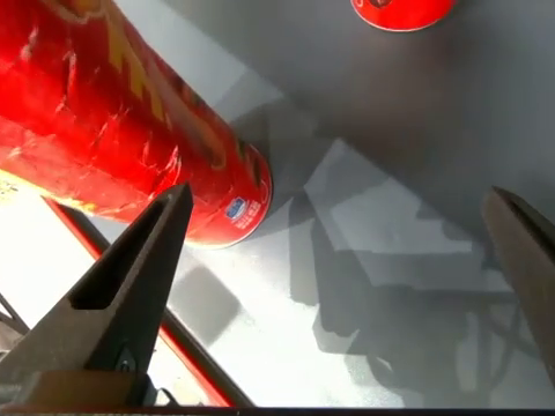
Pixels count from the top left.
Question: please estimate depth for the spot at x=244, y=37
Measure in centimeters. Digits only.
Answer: 26

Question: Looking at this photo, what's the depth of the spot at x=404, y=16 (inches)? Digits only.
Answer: 8

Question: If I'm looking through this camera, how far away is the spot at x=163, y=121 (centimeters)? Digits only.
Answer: 13

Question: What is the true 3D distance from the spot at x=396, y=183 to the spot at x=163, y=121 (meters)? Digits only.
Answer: 0.14

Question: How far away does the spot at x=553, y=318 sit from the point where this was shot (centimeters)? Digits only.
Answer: 8

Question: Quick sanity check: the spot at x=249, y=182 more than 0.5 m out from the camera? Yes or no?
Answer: No.

